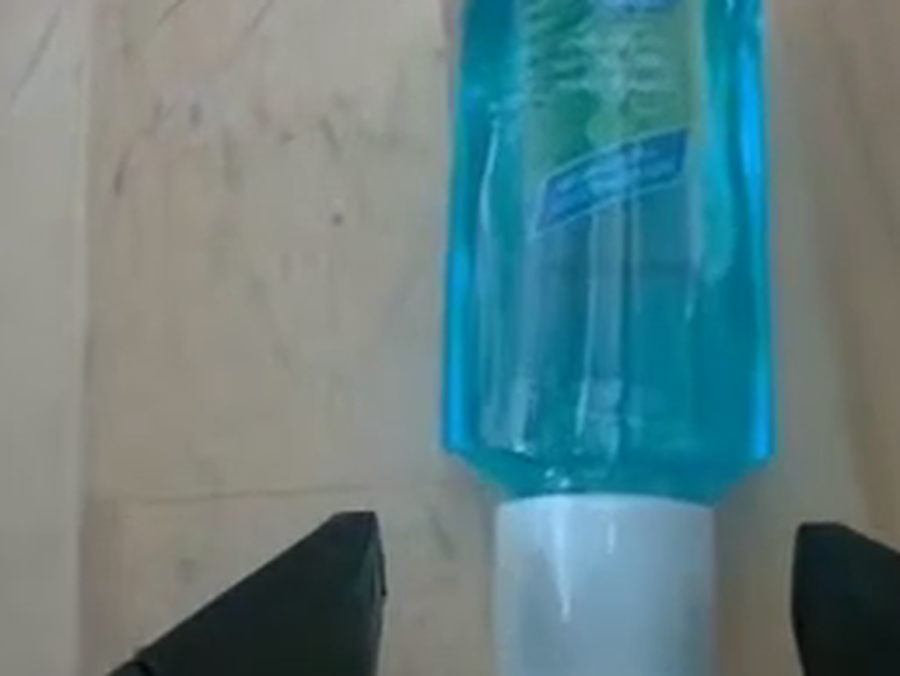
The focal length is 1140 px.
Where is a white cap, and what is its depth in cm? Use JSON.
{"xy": [604, 593], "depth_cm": 11.4}
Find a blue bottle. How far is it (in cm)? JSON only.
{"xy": [604, 218], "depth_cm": 11.9}
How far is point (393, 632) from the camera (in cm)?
12.7
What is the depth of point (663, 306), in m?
0.118
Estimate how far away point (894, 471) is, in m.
0.131
